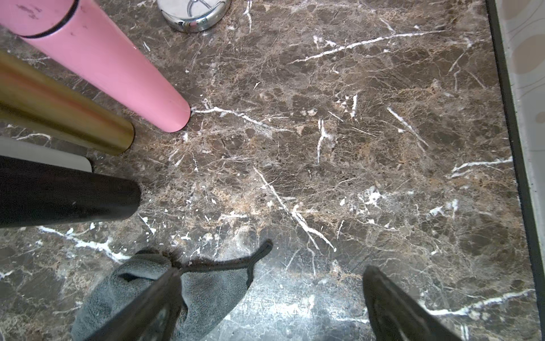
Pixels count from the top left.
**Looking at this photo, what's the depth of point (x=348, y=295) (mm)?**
271 millimetres

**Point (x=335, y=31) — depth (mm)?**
351 millimetres

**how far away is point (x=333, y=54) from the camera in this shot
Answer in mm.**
343 millimetres

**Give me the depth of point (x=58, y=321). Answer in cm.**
29.3 centimetres

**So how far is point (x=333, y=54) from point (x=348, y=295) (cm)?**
36.8 centimetres

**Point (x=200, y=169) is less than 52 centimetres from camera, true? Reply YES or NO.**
YES

